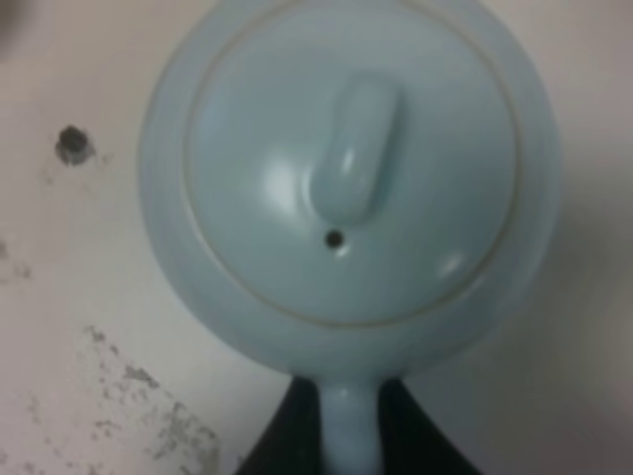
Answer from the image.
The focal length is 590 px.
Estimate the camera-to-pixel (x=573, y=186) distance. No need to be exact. 7 inches
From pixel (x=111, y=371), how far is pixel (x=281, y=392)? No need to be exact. 2 inches
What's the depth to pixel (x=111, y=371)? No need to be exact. 7 inches
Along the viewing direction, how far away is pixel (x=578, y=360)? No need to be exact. 6 inches
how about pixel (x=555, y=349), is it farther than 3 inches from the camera Yes
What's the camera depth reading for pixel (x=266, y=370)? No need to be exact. 7 inches
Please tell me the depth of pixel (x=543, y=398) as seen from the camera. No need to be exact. 6 inches
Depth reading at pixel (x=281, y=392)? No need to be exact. 7 inches
